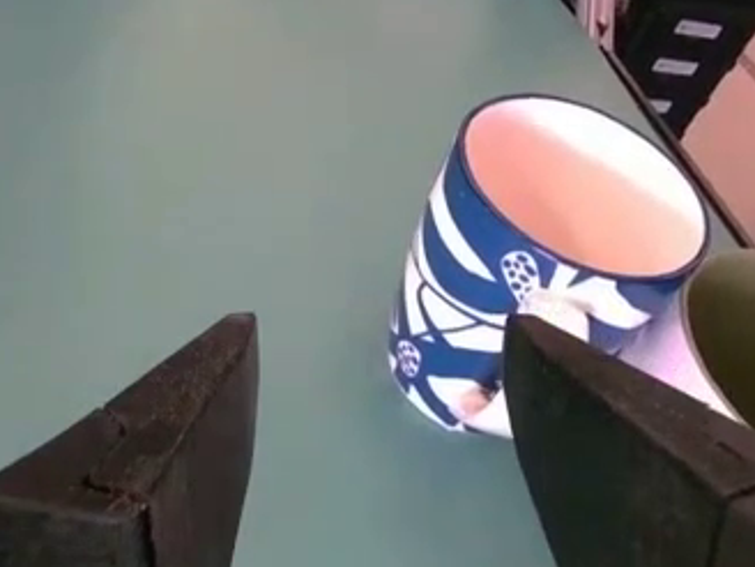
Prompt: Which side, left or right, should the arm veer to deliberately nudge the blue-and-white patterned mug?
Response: right

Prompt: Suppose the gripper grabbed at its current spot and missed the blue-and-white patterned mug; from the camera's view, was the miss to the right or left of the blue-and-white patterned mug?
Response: left

